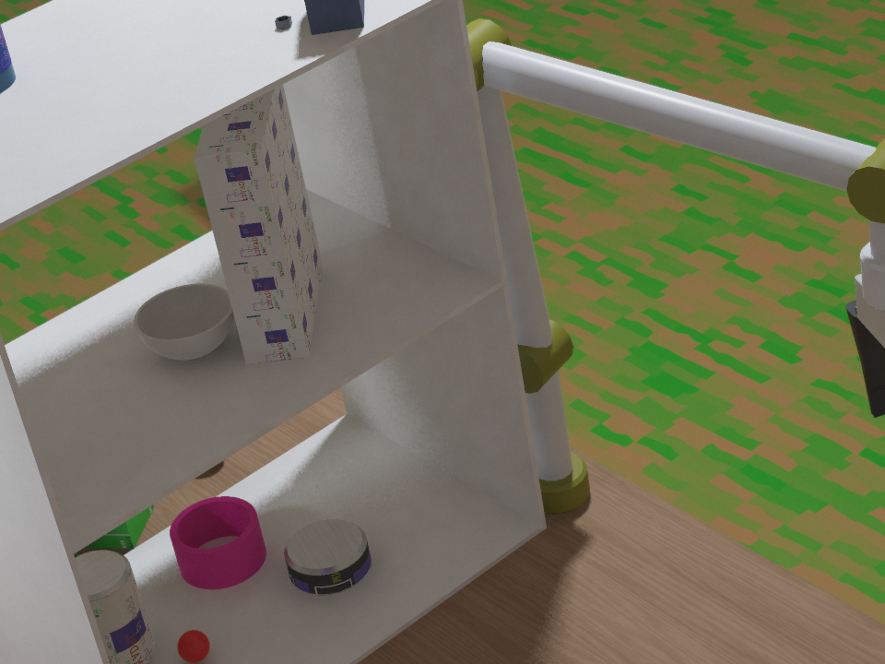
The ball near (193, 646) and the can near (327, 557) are 0.16 meters apart.
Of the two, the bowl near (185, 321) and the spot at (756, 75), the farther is the spot at (756, 75).
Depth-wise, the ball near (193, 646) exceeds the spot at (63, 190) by 0.42 meters.
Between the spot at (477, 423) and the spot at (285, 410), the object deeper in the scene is the spot at (477, 423).
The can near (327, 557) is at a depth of 2.02 meters.
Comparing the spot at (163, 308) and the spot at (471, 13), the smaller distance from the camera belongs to the spot at (163, 308).
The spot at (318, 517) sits 2.13 meters from the camera.
